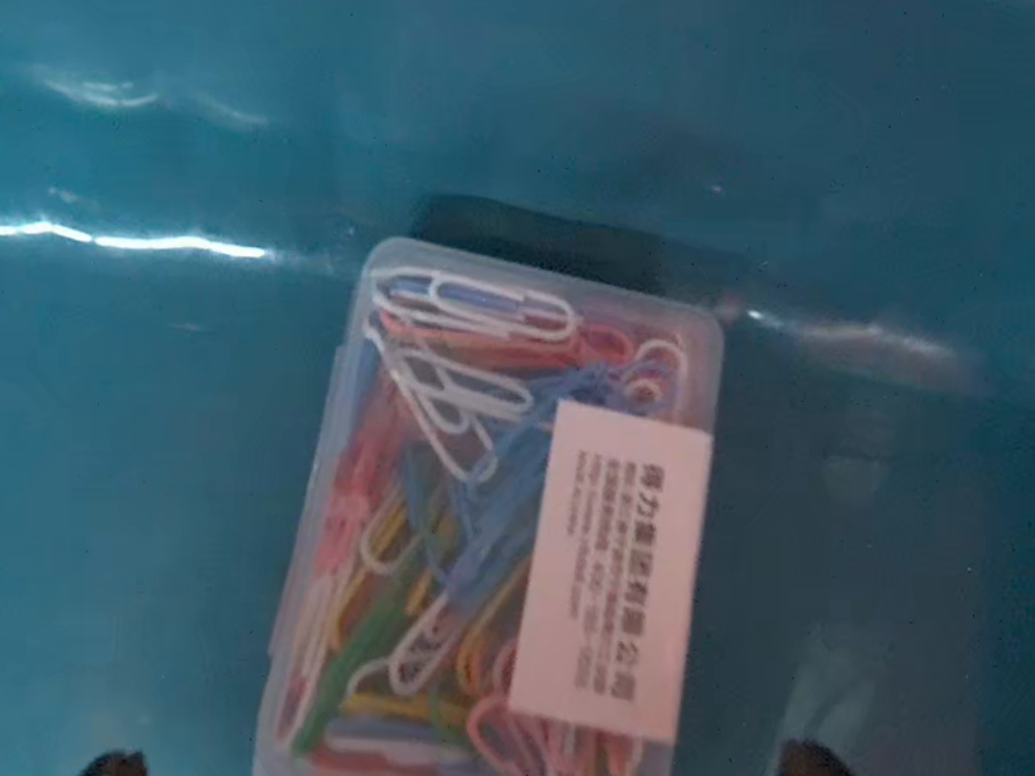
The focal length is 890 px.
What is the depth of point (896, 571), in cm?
14.0
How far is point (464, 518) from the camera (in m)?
0.113
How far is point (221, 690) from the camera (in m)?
0.131
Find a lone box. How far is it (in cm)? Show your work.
Position in the image: (479, 562)
Opposite edges: (296, 540), (692, 607)
Span in pixels = √((692 - 296)² + (607 - 540)²) = 402 px
Actual span ≈ 5.1 cm
Depth = focal length × actual span / span in pixels = 890 × 5.1 / 402 = 11.3 cm
